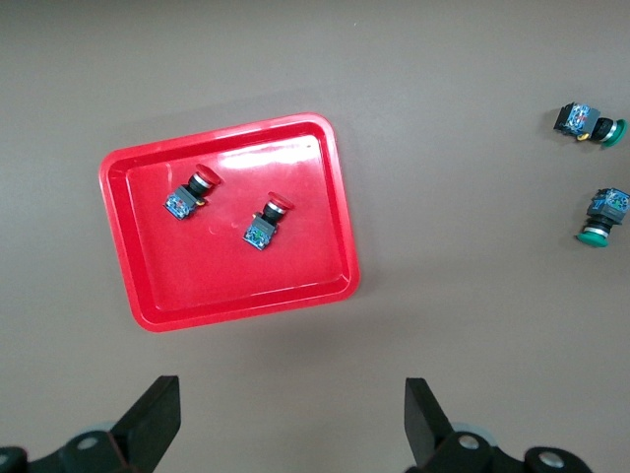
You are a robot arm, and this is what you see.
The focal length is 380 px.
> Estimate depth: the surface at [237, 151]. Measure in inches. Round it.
22 inches
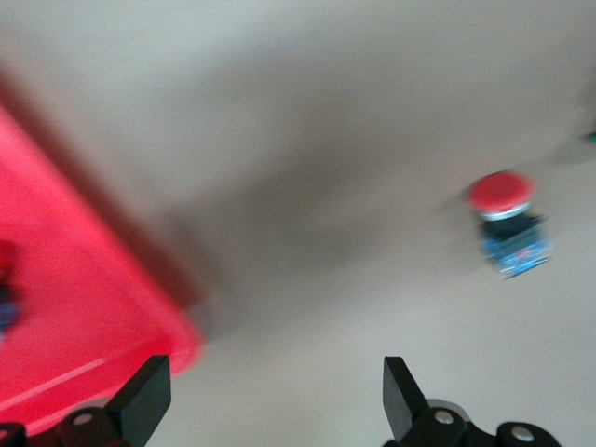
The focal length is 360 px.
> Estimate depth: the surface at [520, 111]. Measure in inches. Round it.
10 inches
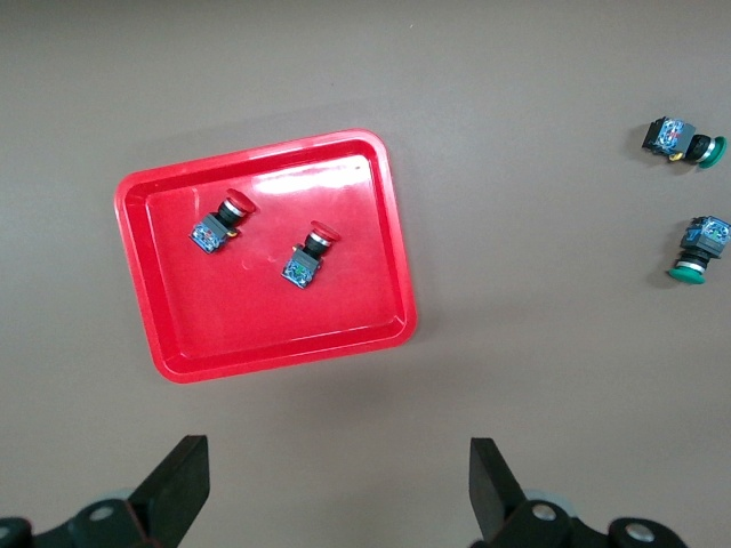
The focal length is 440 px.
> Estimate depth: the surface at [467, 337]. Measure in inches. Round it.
22 inches
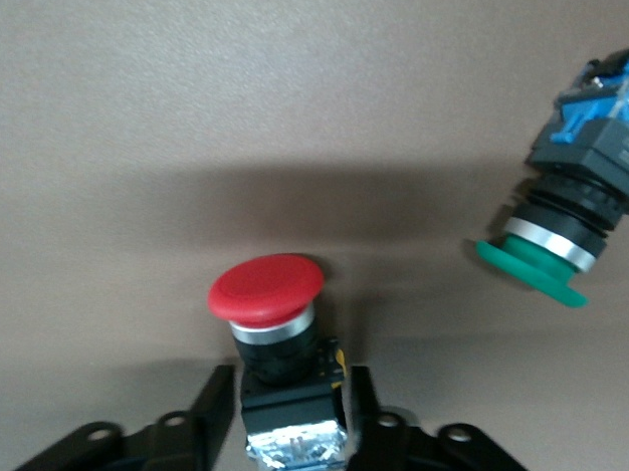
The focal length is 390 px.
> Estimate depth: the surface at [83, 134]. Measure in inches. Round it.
5 inches
